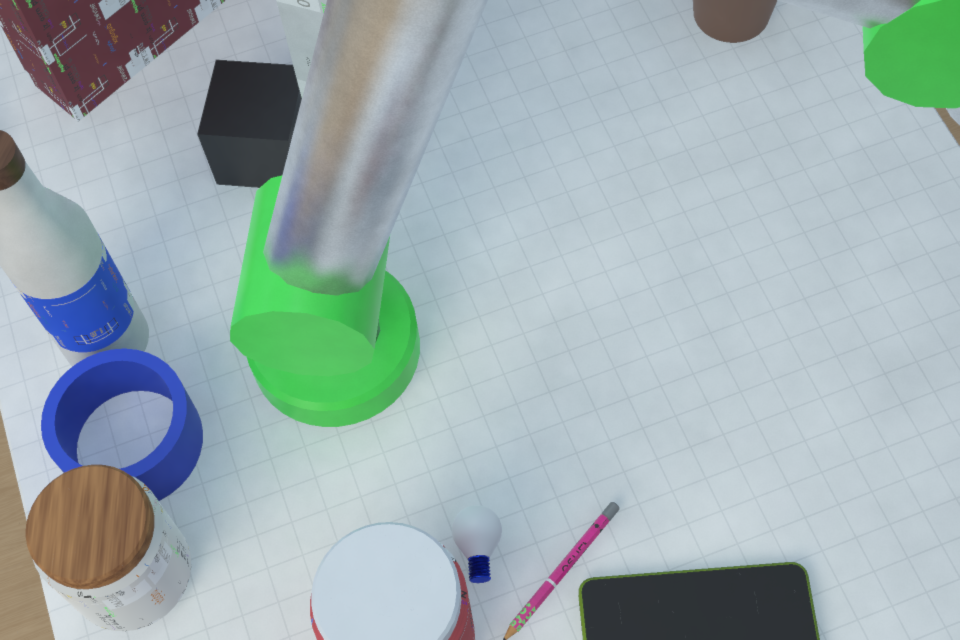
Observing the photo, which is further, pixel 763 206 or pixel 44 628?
pixel 44 628

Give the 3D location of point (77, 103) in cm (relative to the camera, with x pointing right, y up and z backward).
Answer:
(-30.0, 16.2, -104.7)

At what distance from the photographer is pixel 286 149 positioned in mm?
977

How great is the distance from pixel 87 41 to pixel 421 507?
419 mm

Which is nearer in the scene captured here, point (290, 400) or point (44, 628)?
point (290, 400)

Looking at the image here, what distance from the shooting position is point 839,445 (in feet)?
3.005

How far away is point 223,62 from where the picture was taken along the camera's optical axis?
100.0cm

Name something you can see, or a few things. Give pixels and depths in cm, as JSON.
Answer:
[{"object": "pencil", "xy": [562, 570], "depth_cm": 87.9}, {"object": "jar", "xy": [108, 547], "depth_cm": 80.1}]

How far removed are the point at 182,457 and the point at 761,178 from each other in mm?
451

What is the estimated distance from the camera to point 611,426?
3.048ft

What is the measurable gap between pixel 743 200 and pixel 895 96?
28.7 centimetres

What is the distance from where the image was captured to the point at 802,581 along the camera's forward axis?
0.868 m

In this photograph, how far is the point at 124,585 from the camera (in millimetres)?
810

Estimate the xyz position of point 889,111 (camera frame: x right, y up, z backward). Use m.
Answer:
(0.302, 0.154, -1.034)

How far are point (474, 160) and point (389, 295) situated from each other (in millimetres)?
145

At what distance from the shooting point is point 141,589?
0.827m

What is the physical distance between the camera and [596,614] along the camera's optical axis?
0.864 metres

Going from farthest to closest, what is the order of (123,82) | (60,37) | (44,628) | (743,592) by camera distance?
1. (44,628)
2. (123,82)
3. (60,37)
4. (743,592)
